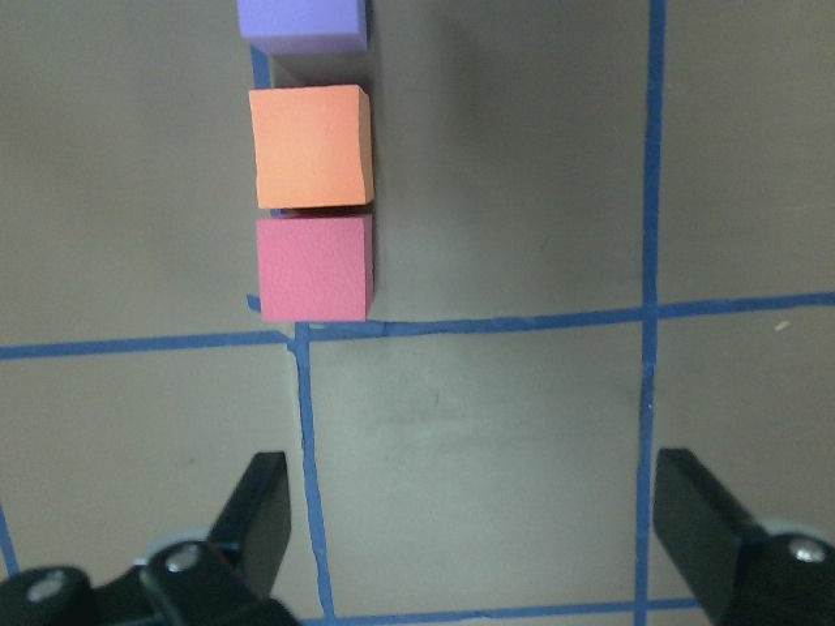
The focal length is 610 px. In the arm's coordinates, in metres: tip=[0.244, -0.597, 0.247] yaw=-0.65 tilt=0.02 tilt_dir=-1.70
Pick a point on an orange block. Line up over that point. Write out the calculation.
Orange block: pixel (311, 131)
Spot straight below the gripper: (450, 285)
Offset right in the image ≈ -0.075 m
Offset up in the image ≈ 0.095 m
Image right, in the arm's axes = (cos(yaw), sin(yaw)) = (cos(-0.65), sin(-0.65)) = (0.796, -0.605)
Image up, in the arm's axes = (-sin(yaw), cos(yaw)) = (0.605, 0.796)
Move = offset right · image right + offset up · image up = -0.075 · (0.796, -0.605) + 0.095 · (0.605, 0.796) = (-0.002, 0.121) m
Goal = tip + move = (0.244, -0.597) + (-0.002, 0.121) = (0.242, -0.476) m
Distance to move = √((-0.002)² + 0.121²) = 0.121 m
Lined up before the move (within 0.02 m)? 0.121 ≥ 0.02, so no
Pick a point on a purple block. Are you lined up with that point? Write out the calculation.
Purple block: pixel (282, 26)
Spot straight below the gripper: (450, 285)
Offset right in the image ≈ -0.086 m
Offset up in the image ≈ 0.146 m
Image right, in the arm's axes = (cos(yaw), sin(yaw)) = (cos(-0.65), sin(-0.65)) = (0.796, -0.605)
Image up, in the arm's axes = (-sin(yaw), cos(yaw)) = (0.605, 0.796)
Move = offset right · image right + offset up · image up = -0.086 · (0.796, -0.605) + 0.146 · (0.605, 0.796) = (0.020, 0.168) m
Goal = tip + move = (0.244, -0.597) + (0.020, 0.168) = (0.264, -0.429) m
Distance to move = √(0.020² + 0.168²) = 0.169 m
Lined up (within 0.02 m)? 0.169 ≥ 0.02, so no
